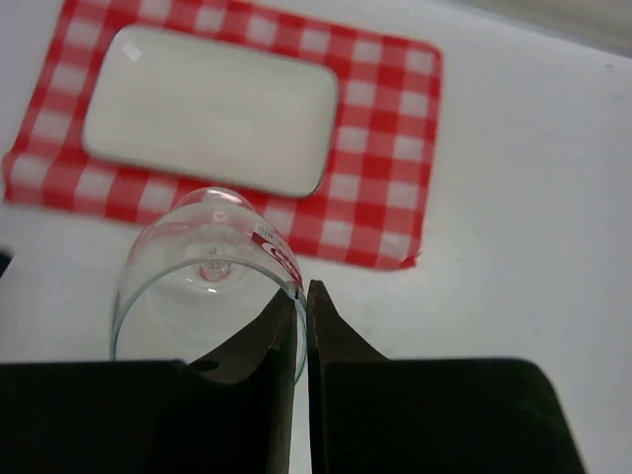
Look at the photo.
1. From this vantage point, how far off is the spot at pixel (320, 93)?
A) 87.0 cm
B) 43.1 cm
B
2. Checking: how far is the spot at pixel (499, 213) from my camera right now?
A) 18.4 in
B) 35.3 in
A
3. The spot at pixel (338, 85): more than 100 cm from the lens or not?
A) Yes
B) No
B
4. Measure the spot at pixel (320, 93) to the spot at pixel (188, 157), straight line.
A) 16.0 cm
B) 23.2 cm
A
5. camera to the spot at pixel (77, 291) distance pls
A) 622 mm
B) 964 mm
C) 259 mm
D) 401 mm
D
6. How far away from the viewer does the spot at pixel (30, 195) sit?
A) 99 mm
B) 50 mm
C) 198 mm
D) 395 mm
D
